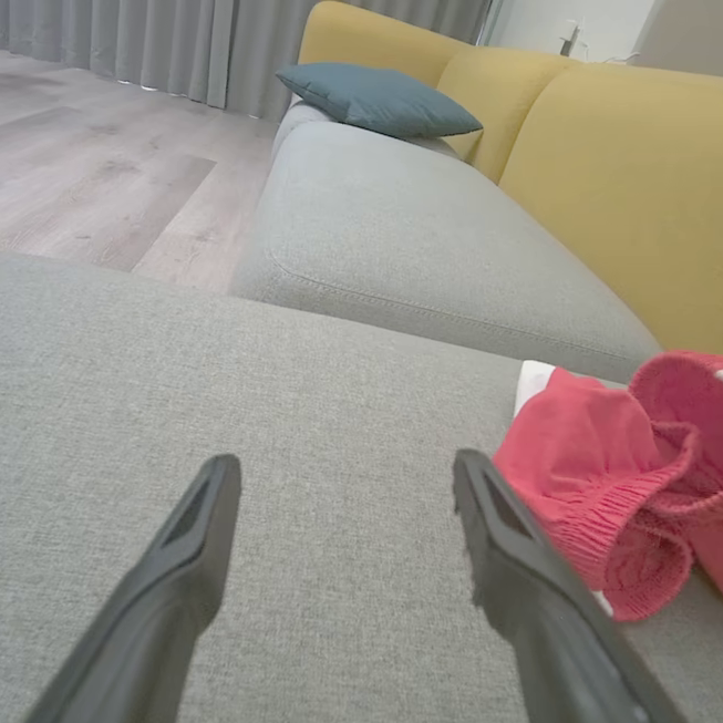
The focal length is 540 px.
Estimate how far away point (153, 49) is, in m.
3.142
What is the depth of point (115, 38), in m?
3.103
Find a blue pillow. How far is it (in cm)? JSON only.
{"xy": [380, 101], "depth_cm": 150.3}
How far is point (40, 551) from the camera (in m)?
0.194
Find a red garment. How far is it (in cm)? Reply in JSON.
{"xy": [665, 474], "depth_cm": 21.2}
